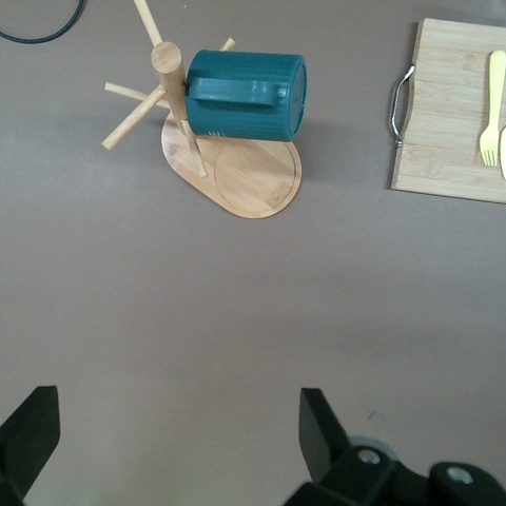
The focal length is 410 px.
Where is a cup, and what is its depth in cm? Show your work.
Position in the image: (245, 95)
Endpoints: (243, 137), (248, 53)
Span in pixels = sqrt((248 - 243)^2 + (137 - 53)^2) = 84 px
Real span: about 7.1 cm
Distance = focal length * real span / span in pixels = 410 * 7.1 / 84 = 34.7 cm
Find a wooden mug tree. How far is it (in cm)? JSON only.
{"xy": [249, 176], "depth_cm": 60.1}
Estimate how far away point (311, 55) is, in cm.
58.9
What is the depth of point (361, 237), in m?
0.62
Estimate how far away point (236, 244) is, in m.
0.62
